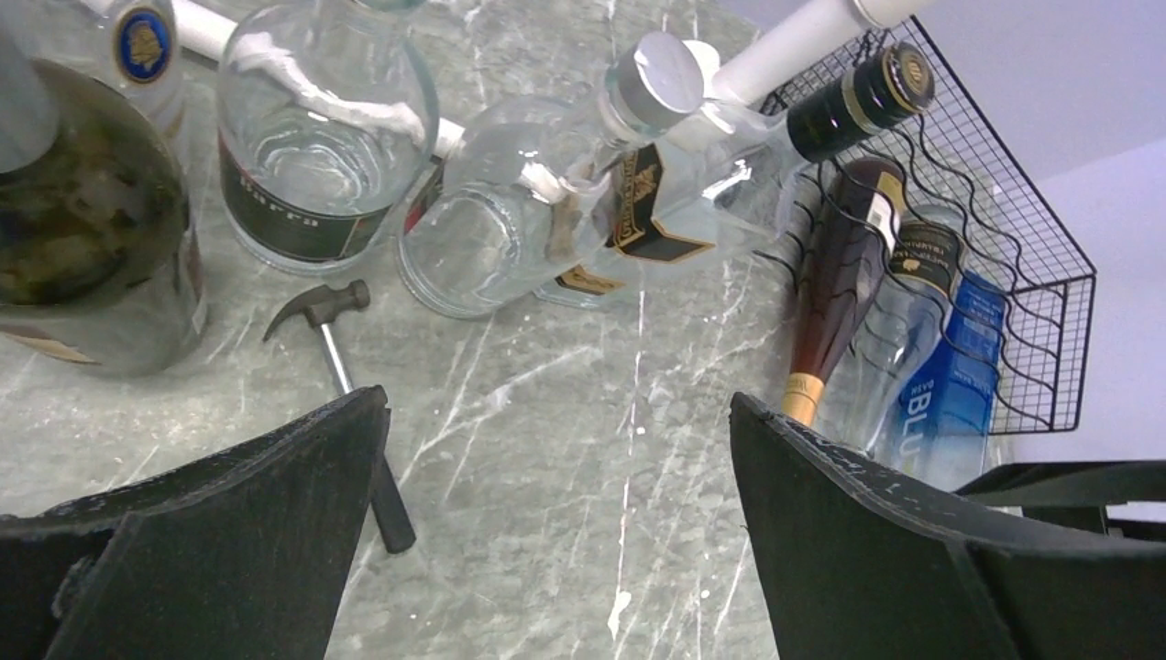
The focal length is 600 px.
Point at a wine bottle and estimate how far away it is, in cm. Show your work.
Location: (855, 227)
Opposite edges: (804, 275), (871, 301)
Size in pixels = sqrt((871 - 804)^2 + (301 - 275)^2) = 72 px
Physical size ≈ 6.3 cm
Distance from the camera = focal length * physical size / size in pixels = 600 * 6.3 / 72 = 52.5 cm
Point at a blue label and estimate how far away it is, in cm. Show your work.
Location: (143, 47)
Opposite edges: (114, 46), (172, 46)
Size in pixels = 172 - 114 = 58 px
Physical size ≈ 2.2 cm
Distance from the camera = focal length * physical size / size in pixels = 600 * 2.2 / 58 = 22.8 cm
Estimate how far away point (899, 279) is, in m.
0.580
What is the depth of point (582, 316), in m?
0.463
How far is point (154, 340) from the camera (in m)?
0.245
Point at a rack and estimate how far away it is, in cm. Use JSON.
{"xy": [1055, 347], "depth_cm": 61.2}
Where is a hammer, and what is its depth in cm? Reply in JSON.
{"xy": [326, 301], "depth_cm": 35.6}
